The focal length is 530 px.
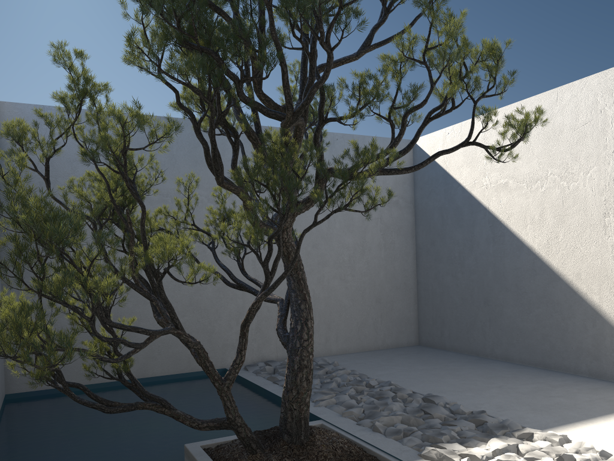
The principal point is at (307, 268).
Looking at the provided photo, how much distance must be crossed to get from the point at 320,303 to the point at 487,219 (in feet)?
7.11

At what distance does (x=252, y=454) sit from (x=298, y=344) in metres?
0.66

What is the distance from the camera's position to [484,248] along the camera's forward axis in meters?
6.02

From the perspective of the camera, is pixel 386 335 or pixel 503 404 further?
pixel 386 335

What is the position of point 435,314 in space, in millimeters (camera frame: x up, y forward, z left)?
(-580, 6815, -1645)

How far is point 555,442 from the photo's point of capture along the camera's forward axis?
3.15 m

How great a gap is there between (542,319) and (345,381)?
2.11 metres

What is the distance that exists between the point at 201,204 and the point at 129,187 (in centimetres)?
368

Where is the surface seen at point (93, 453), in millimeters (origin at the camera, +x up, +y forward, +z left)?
(-1190, 3426, 1377)

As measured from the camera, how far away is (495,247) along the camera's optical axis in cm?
587

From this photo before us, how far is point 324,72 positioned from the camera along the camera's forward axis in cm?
207

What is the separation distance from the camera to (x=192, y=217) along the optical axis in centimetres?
350

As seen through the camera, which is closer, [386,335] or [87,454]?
[87,454]

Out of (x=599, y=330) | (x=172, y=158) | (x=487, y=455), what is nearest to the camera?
(x=487, y=455)

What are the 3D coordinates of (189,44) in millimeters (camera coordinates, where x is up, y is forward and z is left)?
(910, 2155, 476)

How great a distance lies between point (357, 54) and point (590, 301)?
136 inches

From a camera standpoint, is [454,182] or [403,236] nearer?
[454,182]

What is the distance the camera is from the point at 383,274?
689 cm

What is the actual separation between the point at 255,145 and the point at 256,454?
1.73 metres

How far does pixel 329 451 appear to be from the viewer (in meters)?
3.02

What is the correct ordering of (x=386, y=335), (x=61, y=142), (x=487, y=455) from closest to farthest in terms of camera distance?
(x=487, y=455), (x=61, y=142), (x=386, y=335)

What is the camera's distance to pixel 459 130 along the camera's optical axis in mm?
6323

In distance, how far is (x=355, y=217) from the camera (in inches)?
264
